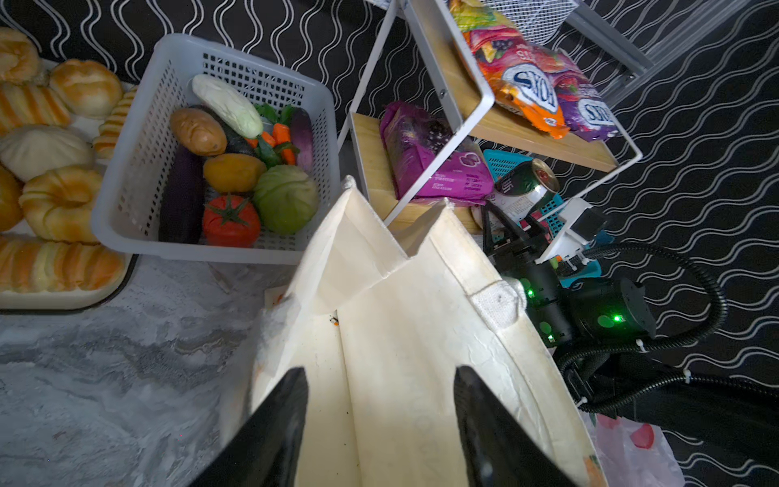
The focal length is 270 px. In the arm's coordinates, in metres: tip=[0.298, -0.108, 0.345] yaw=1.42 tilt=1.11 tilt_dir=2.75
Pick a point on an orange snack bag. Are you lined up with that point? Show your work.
Orange snack bag: pixel (523, 88)
Where the gripper would land if lowered straight down: (264, 415)
Offset right in the image ≈ 0.121 m
Offset up in the image ≈ 0.210 m
Image right, in the arm's axes = (cos(yaw), sin(yaw)) = (cos(1.42), sin(1.42)) = (0.150, 0.989)
Image up, in the arm's axes = (-sin(yaw), cos(yaw)) = (-0.989, 0.150)
Move = offset right * image right + offset up * image up = 0.121 * (0.150, 0.989) + 0.210 * (-0.989, 0.150) = (-0.190, 0.151) m
New position = tip + move = (0.298, -0.108) + (-0.190, 0.151) = (0.108, 0.043) m
Length of the move = sqrt((-0.190)^2 + 0.151^2) = 0.243 m
Lined up (within 0.02 m)? 0.243 >= 0.02, so no
